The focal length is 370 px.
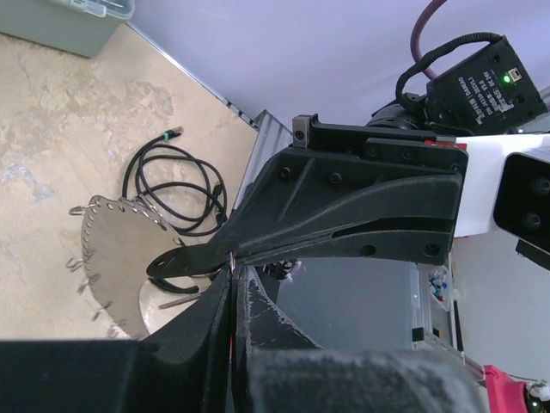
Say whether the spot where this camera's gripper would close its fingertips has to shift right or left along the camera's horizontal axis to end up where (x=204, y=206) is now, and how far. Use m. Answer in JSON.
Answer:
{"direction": "left", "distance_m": 0.098}

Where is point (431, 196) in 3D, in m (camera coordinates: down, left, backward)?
(-0.005, -0.075, -0.180)

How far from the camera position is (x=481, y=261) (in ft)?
9.07

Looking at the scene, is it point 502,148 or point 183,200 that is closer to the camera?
point 502,148

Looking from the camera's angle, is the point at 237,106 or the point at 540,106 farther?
the point at 237,106

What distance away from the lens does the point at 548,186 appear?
0.561ft

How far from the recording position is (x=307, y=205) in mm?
192

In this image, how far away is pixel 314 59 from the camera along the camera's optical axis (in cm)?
67.9

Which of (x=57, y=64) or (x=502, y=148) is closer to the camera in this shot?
(x=502, y=148)

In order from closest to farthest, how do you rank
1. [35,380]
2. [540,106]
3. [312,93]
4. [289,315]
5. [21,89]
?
[35,380], [540,106], [21,89], [289,315], [312,93]

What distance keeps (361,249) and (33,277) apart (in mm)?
372

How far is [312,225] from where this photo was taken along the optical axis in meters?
0.18

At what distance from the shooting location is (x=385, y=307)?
79.8 centimetres

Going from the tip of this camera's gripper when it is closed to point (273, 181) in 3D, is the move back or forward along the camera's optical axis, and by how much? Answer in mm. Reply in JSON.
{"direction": "forward", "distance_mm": 64}

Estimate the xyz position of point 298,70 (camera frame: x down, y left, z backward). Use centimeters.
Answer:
(-25.7, -4.4, -70.0)

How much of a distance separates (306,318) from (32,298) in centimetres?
41.1

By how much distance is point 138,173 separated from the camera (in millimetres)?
522

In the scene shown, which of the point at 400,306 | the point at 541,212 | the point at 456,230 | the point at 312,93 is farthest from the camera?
the point at 400,306

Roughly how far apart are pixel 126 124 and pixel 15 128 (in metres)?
0.15

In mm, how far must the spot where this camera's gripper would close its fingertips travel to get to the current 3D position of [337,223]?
59

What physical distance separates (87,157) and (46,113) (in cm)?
7.5

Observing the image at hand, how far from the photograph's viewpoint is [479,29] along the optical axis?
1.964 feet

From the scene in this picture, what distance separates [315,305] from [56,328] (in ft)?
1.36

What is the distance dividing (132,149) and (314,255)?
43.5 centimetres

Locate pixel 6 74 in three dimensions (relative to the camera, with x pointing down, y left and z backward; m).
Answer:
(-0.170, 0.345, -0.455)

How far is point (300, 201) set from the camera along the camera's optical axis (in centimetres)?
19.4

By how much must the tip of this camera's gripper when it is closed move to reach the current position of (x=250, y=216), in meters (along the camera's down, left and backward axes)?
(-0.021, -0.002, -0.040)
